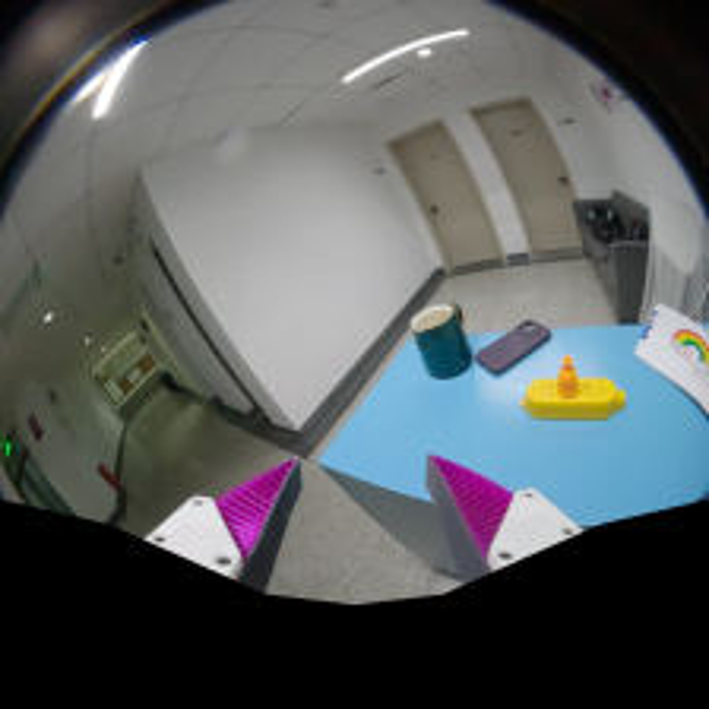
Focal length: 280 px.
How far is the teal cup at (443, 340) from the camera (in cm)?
52.3
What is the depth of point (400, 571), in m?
0.890
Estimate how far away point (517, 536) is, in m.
0.062
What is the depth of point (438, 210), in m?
3.321
